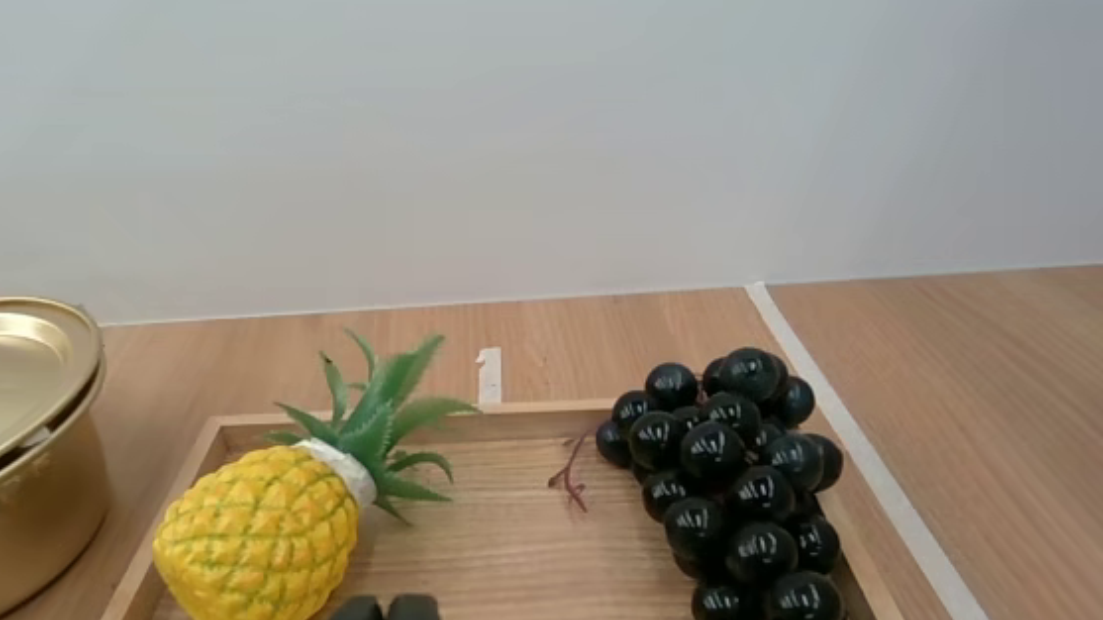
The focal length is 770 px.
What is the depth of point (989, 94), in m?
0.41
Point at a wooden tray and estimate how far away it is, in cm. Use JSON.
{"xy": [563, 603], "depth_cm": 27.2}
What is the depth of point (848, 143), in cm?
42.5
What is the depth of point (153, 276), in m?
0.48
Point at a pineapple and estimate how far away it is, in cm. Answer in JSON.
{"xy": [252, 551], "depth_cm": 23.3}
